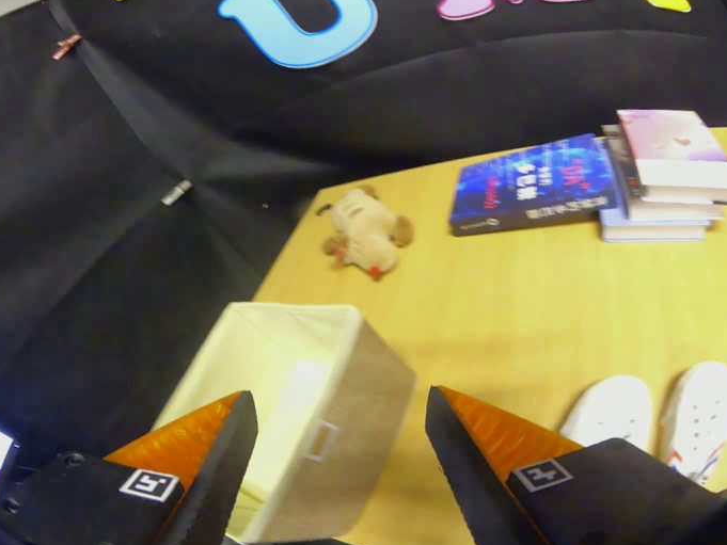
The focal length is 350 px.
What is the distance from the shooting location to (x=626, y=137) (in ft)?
1.297

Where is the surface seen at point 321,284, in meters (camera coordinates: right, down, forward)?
(-0.076, 0.025, 0.641)

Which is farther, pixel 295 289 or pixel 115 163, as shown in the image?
pixel 115 163

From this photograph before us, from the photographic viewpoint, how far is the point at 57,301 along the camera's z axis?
672 millimetres

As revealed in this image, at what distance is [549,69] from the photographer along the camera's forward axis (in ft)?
1.696

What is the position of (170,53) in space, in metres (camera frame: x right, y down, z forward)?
(-0.522, -0.687, 0.668)

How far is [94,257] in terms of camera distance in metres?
0.772

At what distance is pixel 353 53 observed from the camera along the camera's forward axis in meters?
0.612

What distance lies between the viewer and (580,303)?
36.6 cm

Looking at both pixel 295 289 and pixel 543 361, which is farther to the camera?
pixel 295 289

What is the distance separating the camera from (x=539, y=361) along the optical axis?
1.133ft

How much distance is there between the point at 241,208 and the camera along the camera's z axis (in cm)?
109.7

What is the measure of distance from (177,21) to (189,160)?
52.5 cm

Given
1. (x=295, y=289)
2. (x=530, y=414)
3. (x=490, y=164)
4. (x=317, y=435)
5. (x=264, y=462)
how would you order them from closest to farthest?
1. (x=317, y=435)
2. (x=530, y=414)
3. (x=264, y=462)
4. (x=490, y=164)
5. (x=295, y=289)

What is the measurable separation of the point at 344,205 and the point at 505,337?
438mm

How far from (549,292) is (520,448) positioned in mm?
366

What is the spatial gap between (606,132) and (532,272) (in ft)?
1.174

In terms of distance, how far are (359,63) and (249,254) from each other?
782 millimetres

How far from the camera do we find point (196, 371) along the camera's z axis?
353 millimetres

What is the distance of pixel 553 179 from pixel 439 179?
0.300m

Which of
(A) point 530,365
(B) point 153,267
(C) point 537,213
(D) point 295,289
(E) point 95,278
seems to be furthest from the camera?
(B) point 153,267

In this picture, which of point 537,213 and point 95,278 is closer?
point 537,213

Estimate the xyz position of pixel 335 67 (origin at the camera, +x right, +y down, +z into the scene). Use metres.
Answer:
(-0.055, -0.522, 0.653)
